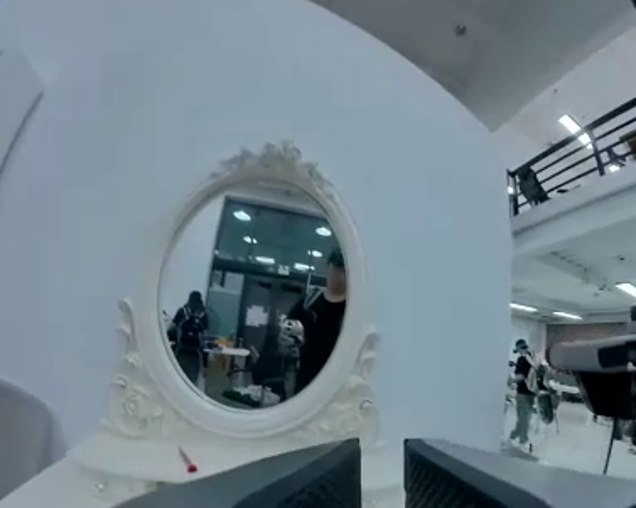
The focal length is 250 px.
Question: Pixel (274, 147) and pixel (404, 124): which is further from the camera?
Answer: pixel (404, 124)

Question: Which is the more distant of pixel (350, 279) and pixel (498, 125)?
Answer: I'd go with pixel (498, 125).

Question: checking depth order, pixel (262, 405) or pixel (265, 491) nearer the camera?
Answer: pixel (265, 491)

